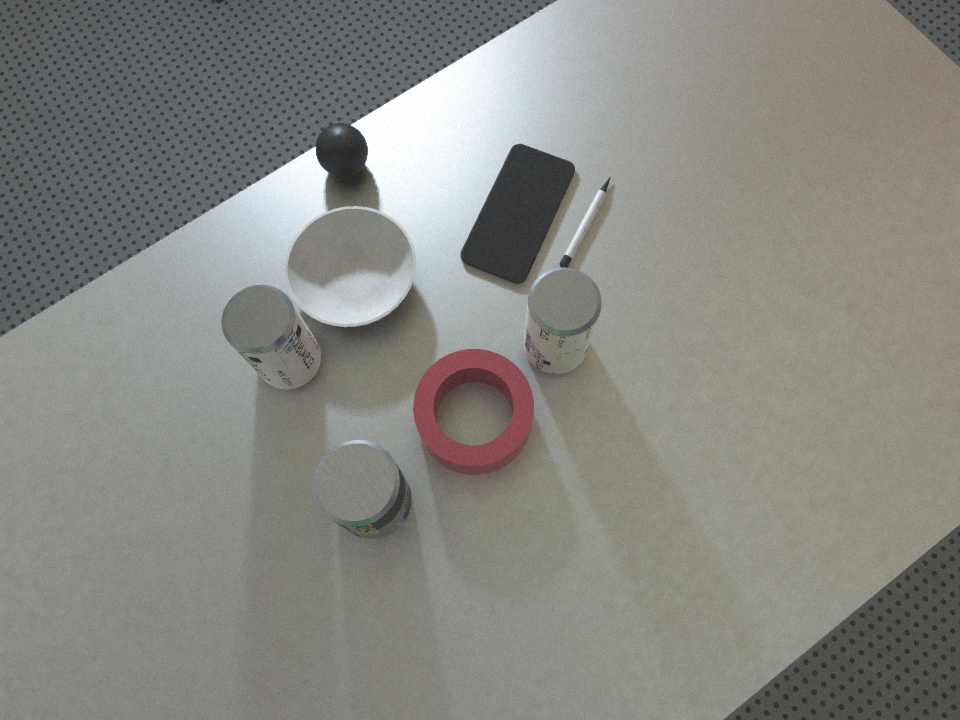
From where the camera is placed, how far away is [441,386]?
0.78m

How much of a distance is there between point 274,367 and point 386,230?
198mm

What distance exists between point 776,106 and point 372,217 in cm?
47.5

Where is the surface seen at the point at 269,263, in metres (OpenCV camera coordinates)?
(-0.226, -0.104, 0.868)

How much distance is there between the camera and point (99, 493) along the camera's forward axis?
31.24 inches

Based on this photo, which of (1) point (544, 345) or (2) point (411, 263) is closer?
(1) point (544, 345)

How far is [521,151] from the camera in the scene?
89.5 cm

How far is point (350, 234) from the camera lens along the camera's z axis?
0.86 meters

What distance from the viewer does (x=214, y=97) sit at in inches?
78.30

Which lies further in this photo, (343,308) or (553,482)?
(343,308)

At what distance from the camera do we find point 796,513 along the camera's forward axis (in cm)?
77.5

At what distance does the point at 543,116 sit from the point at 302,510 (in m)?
0.51

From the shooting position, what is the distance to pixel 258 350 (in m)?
0.71

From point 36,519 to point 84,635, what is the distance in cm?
12.4

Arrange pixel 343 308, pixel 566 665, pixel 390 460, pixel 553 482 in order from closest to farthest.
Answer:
pixel 390 460 < pixel 566 665 < pixel 553 482 < pixel 343 308

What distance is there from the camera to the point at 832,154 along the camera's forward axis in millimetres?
896

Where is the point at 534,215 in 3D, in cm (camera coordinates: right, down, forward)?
(5.9, -15.6, 87.0)
